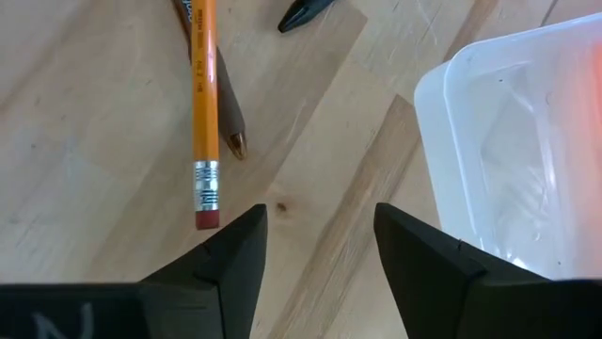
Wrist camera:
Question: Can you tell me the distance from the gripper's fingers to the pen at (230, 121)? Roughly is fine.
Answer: The fingertips are 5 cm from the pen at (230, 121).

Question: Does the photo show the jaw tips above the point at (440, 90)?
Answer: No.

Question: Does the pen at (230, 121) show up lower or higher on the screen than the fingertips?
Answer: In the 2D image, the pen at (230, 121) appears higher than the fingertips.

